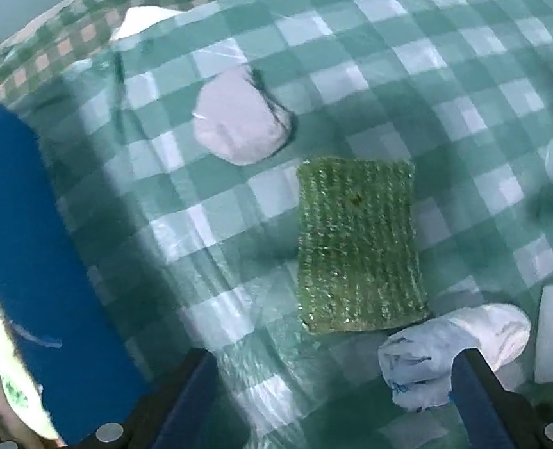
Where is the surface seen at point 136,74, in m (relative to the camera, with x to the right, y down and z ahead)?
(-0.112, -0.117, 0.278)

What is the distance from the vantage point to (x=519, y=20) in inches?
11.17

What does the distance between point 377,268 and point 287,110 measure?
0.124 m

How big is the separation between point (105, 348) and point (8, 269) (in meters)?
0.080

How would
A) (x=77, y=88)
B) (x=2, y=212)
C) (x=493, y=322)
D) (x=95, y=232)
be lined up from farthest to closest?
(x=77, y=88) > (x=95, y=232) > (x=493, y=322) > (x=2, y=212)

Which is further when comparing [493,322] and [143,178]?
[143,178]

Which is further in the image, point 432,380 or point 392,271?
point 392,271

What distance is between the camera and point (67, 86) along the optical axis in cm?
28.0

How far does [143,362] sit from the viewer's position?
0.232 m

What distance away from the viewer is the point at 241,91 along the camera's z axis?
234 millimetres

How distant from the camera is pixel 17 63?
0.672 m

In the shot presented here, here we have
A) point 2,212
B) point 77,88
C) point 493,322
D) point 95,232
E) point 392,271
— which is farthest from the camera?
point 77,88

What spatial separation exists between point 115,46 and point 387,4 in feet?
0.751

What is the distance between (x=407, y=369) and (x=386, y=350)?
0.019m

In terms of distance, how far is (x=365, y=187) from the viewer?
24.0 cm

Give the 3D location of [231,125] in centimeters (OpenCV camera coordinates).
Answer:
(-2.8, -5.9, 22.9)

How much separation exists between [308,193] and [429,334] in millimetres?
112

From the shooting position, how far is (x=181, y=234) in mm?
249

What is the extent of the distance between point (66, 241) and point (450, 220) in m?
0.261

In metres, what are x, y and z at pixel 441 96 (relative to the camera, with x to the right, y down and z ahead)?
(0.121, -0.099, 0.266)

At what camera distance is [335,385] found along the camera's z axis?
0.736ft

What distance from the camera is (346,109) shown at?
0.266m

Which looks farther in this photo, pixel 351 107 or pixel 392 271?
pixel 351 107
